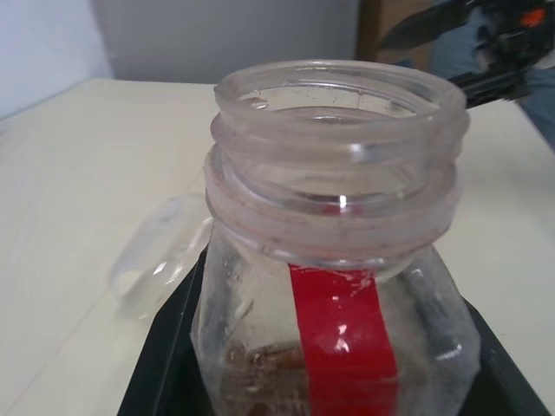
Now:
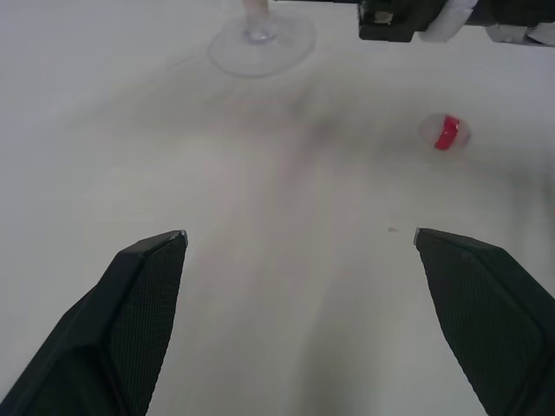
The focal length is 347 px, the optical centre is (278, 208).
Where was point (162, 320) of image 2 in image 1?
on the gripper
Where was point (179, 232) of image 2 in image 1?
on the gripper
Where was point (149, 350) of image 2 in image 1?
on the gripper
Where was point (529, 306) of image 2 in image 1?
on the gripper
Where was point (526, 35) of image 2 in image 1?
moved
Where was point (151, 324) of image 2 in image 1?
on the gripper
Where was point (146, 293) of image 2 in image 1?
on the gripper
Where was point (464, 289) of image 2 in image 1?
on the gripper
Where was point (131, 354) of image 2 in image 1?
on the gripper
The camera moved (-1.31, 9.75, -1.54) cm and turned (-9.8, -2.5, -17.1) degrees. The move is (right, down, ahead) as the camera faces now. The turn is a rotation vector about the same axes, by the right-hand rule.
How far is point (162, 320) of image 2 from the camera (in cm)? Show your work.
Match in image 1: it moves with the camera, so can't triangulate
Estimated depth ~ 8.1 cm
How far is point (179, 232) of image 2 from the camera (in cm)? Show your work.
Match in image 1: it moves with the camera, so can't triangulate
Estimated depth ~ 10.2 cm
